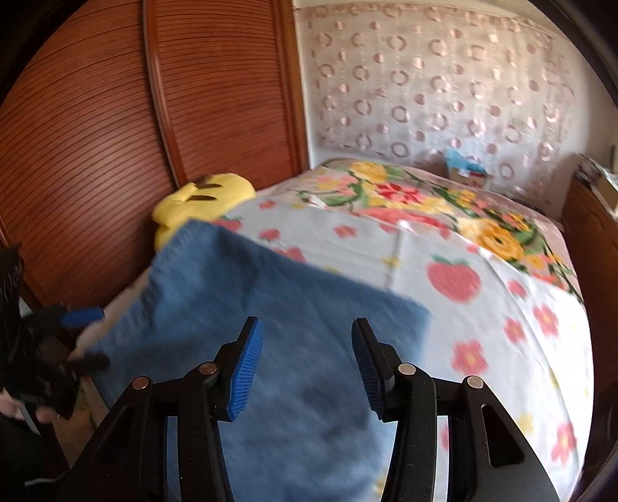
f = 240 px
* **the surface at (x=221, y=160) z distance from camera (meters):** 0.869
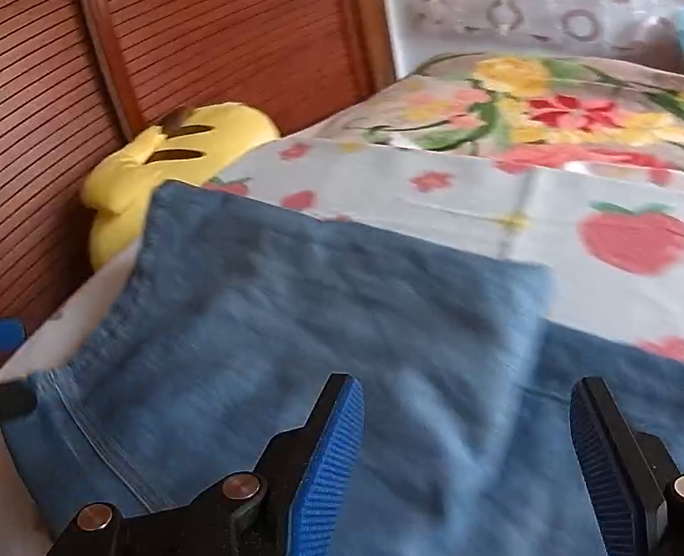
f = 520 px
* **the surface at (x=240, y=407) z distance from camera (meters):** 0.245
